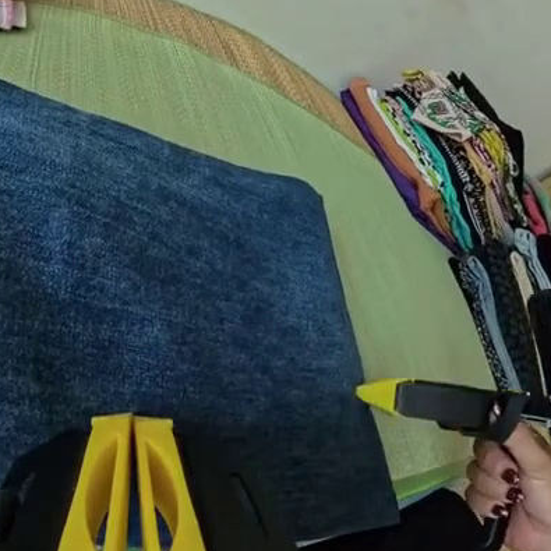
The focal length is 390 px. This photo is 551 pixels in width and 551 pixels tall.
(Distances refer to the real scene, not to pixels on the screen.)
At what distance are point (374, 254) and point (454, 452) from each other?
0.437m

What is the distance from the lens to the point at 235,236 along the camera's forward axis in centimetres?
40.3

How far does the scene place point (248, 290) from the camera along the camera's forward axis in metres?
0.379

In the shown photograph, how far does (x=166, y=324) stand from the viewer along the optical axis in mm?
285

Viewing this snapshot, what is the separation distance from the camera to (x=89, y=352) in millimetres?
229

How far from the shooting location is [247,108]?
35.08 inches

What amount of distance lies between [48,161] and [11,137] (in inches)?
1.42

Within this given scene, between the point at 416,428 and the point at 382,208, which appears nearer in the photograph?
the point at 416,428

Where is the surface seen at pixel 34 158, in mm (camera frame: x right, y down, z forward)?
(-170, -104, 268)

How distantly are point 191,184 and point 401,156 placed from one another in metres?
1.174

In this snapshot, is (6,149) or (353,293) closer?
(6,149)

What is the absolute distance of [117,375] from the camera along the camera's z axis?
9.30 inches

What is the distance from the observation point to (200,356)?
0.973ft

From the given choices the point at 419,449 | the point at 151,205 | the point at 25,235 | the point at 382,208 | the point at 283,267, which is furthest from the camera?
the point at 382,208

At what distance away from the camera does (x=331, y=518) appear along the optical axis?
32.7 centimetres

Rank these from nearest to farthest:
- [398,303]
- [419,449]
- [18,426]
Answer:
[18,426] → [419,449] → [398,303]

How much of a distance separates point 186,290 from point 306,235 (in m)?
0.224

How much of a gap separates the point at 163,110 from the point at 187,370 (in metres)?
0.522

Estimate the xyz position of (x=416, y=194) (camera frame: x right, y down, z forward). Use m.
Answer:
(0.474, -0.289, 1.358)

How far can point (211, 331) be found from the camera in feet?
1.042

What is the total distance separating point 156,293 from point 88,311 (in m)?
0.062

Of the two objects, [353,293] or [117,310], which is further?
[353,293]

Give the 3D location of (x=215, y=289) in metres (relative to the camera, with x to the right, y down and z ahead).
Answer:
(-0.051, 0.012, 0.346)
